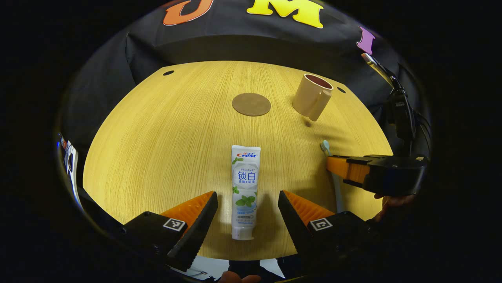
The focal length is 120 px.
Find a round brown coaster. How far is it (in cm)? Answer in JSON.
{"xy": [251, 104], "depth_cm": 28.1}
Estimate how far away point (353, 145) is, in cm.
26.8
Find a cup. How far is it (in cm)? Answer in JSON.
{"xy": [312, 95], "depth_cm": 23.7}
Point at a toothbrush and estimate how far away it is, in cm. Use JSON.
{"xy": [325, 147], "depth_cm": 23.0}
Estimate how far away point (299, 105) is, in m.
0.28
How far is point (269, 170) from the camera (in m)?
0.20
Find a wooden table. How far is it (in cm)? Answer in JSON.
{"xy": [157, 157], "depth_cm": 17.6}
